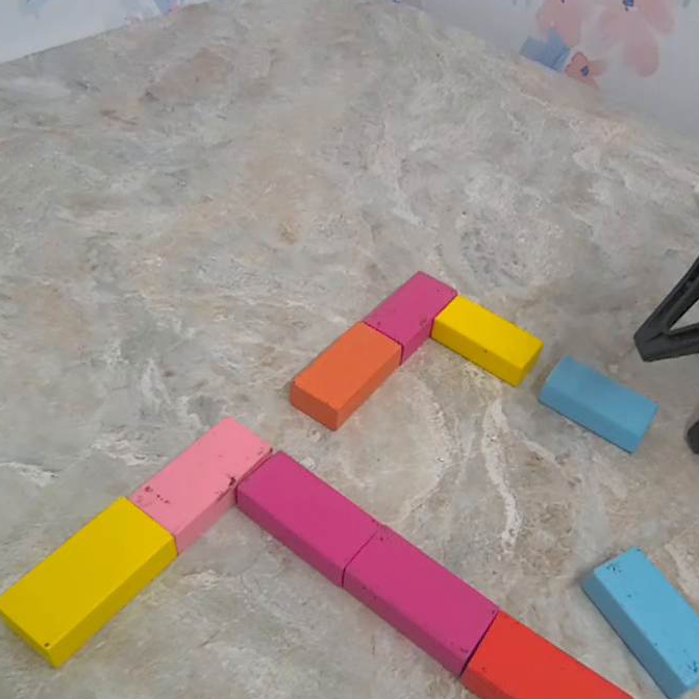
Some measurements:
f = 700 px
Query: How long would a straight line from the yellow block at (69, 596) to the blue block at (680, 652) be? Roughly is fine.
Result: 24 cm.
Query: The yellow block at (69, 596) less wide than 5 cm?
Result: Yes.
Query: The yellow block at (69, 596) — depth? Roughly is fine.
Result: 26 cm.
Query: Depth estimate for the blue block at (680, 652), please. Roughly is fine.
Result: 29 cm.
